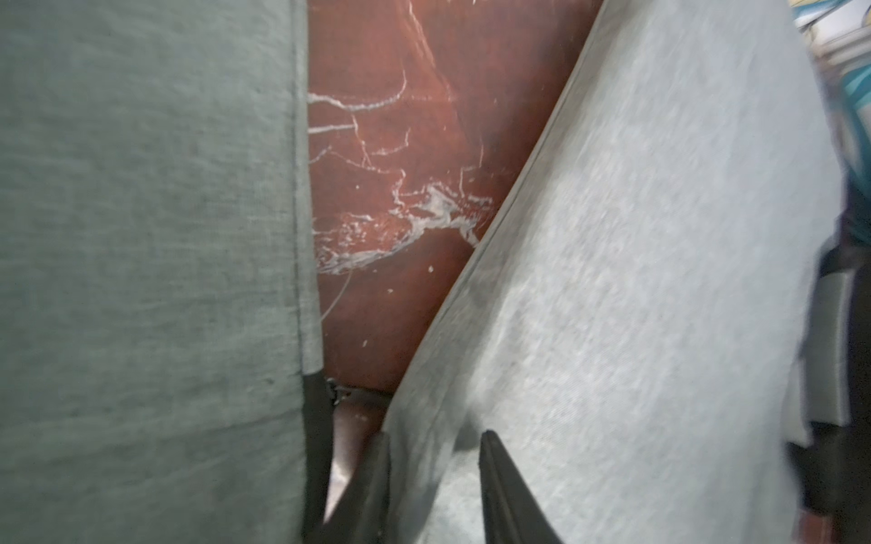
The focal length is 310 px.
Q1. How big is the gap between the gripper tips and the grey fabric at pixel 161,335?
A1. 3 inches

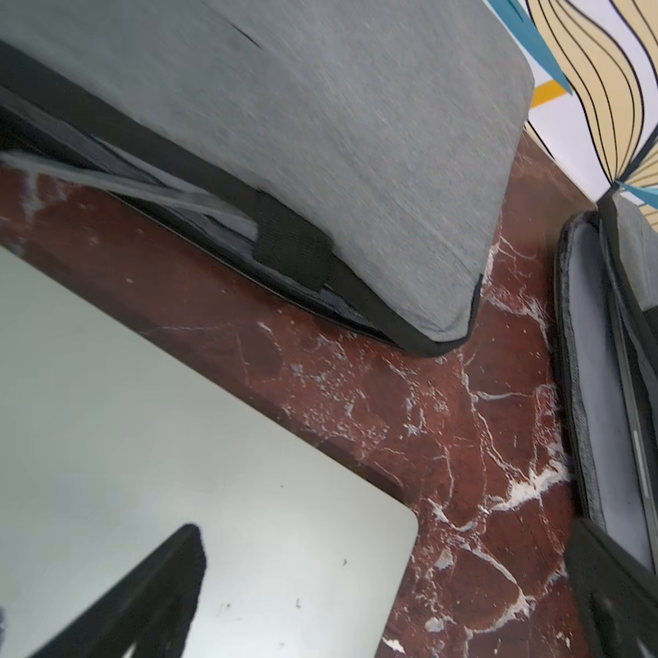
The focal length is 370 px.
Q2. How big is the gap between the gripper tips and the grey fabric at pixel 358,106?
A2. 8 inches

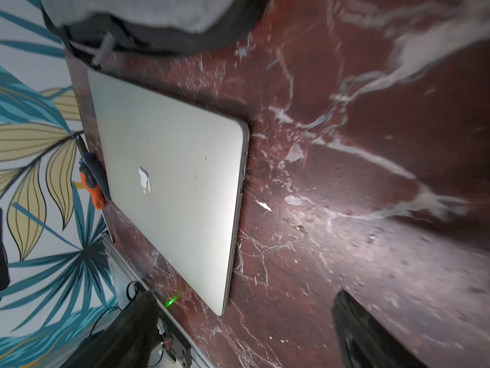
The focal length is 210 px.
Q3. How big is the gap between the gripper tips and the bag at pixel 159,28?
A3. 7 inches

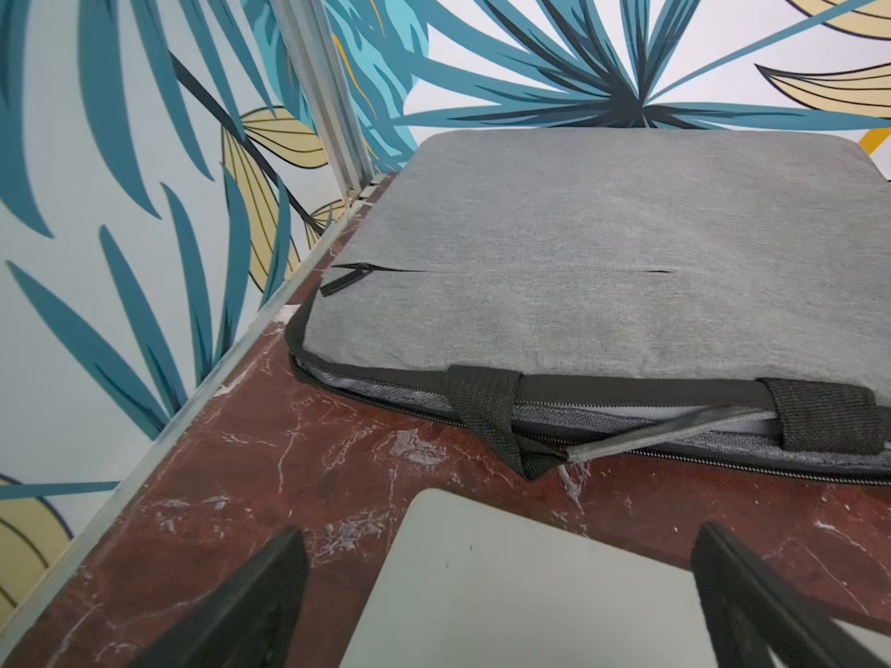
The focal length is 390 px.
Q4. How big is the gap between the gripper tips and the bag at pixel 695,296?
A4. 6 inches

